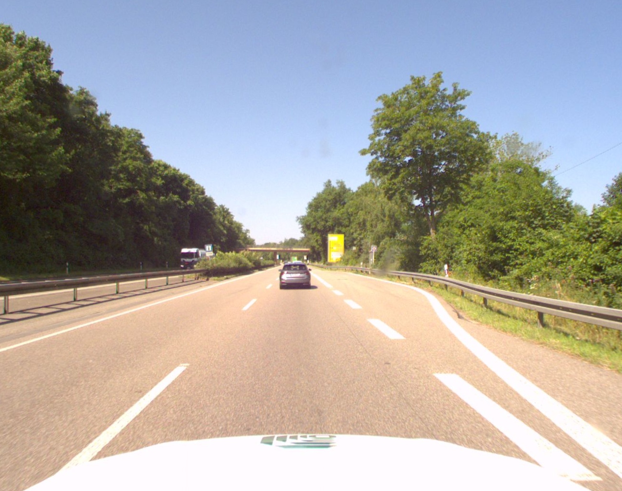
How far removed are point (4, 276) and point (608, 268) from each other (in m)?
38.9

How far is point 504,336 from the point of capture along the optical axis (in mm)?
9305

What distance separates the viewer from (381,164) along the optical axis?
30.2 meters

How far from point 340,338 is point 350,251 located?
6546 centimetres

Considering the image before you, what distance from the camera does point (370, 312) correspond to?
45.0 ft

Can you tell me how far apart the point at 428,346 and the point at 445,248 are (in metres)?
19.7

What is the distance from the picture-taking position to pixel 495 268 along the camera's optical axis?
18.9 m

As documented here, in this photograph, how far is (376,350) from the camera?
25.7 ft

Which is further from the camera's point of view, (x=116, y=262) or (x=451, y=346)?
(x=116, y=262)

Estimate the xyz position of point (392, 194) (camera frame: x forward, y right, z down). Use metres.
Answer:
(31.90, 5.38, -3.40)

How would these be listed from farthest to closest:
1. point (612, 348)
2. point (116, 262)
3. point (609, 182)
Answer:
point (116, 262) → point (609, 182) → point (612, 348)

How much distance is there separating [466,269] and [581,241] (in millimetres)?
10491

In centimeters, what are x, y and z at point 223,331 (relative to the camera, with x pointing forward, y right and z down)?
(1021, -198, 189)

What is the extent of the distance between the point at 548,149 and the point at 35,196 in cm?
6000

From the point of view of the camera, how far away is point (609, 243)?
10571 millimetres

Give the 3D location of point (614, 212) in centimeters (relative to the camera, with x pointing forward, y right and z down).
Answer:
(1299, 815, -86)

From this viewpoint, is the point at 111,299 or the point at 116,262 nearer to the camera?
the point at 111,299

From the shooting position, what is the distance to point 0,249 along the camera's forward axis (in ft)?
117

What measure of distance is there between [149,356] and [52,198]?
178ft

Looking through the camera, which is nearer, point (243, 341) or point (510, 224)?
point (243, 341)

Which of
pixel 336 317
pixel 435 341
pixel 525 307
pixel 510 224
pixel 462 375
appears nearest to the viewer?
pixel 462 375

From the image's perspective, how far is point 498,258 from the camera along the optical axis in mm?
17053

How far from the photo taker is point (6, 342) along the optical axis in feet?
29.2
